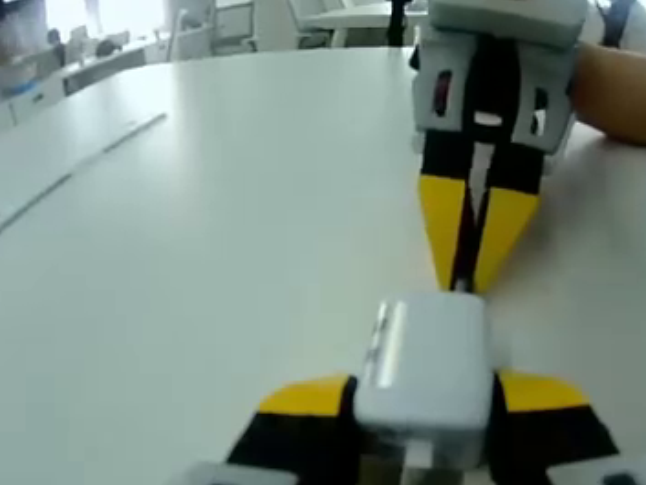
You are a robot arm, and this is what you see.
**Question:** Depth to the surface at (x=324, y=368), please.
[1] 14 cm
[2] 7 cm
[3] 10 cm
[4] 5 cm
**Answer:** 1

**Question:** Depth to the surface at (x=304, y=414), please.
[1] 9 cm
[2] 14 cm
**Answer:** 1

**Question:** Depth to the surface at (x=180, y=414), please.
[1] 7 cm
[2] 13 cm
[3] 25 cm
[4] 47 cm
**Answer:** 2

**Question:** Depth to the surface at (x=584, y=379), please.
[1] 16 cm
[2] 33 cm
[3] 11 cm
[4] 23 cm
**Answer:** 3

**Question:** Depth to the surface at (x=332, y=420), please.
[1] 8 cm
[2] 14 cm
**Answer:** 1

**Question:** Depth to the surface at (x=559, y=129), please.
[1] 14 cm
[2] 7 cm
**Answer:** 1

